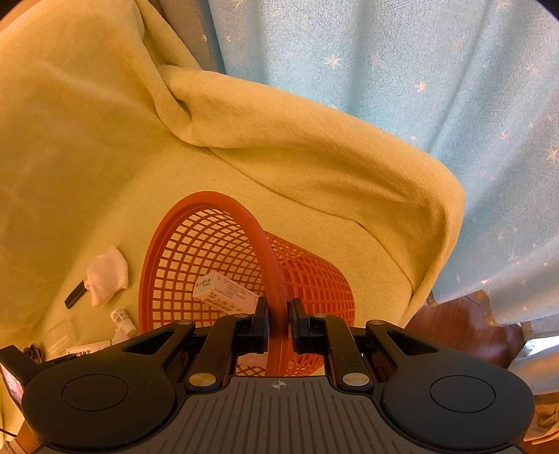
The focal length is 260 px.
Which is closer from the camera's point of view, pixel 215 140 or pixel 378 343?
pixel 378 343

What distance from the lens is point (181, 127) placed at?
0.429 metres

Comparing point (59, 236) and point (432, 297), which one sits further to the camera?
point (432, 297)

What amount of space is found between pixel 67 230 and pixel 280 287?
1.550ft

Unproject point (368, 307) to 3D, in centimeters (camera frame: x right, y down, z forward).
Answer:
(12.9, 9.5, 35.4)

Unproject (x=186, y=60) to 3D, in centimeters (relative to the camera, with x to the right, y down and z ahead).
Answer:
(-17.5, -34.2, 38.4)

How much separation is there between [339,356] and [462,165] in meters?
0.472

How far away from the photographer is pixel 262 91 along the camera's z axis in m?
0.309

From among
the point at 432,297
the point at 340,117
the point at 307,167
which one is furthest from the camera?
the point at 432,297

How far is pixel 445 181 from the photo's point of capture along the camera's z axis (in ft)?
0.823

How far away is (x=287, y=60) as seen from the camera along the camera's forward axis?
0.354 m

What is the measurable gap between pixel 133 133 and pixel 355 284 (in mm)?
468

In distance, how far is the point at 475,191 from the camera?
390mm

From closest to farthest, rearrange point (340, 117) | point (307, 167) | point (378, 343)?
point (378, 343) → point (340, 117) → point (307, 167)

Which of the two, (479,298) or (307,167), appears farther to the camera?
(479,298)

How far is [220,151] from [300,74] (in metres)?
0.191

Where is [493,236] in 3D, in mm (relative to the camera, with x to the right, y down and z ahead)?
(415, -9, 379)

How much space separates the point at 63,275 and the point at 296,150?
18.19 inches

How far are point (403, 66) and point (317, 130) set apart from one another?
0.171 metres

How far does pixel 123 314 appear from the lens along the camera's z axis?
1.076 feet

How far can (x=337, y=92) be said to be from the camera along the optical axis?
368 millimetres

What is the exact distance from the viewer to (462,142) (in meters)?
0.343

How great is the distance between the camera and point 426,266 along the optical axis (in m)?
0.333
